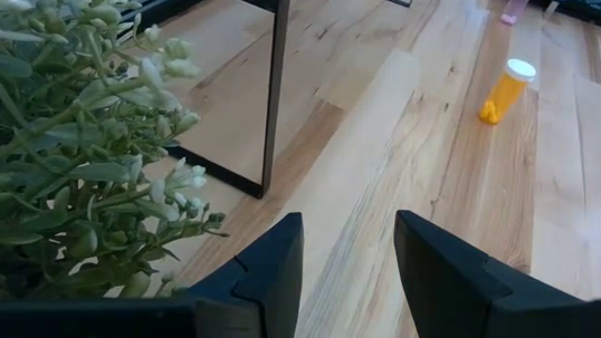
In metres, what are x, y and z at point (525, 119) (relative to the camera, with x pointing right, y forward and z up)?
(0.239, 0.371, 0.052)

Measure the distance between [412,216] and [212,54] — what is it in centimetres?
31.9

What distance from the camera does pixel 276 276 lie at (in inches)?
2.71

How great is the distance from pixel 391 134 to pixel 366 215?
0.316ft

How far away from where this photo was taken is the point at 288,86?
0.349m

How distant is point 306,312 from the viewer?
0.690 ft

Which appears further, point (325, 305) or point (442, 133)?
point (442, 133)

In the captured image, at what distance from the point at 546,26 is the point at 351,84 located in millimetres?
406

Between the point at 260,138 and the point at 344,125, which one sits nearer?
the point at 260,138

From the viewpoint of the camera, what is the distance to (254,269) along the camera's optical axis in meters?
0.070

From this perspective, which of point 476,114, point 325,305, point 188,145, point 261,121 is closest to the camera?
point 325,305

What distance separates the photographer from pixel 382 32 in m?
0.449

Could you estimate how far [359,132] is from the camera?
1.050 feet

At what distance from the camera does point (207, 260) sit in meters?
0.223

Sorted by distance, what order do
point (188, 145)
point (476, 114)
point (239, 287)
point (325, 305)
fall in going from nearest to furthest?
point (239, 287) → point (325, 305) → point (188, 145) → point (476, 114)

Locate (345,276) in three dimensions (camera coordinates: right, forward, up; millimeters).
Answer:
(29, 229, -68)

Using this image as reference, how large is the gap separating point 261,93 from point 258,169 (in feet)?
0.302

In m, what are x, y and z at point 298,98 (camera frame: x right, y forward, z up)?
(-0.001, 0.339, 0.066)

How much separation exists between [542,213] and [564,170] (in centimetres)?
7.3

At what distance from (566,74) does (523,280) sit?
20.35 inches

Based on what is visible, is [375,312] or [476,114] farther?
[476,114]

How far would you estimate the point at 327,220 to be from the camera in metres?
0.254

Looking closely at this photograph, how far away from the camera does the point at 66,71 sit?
0.100 meters
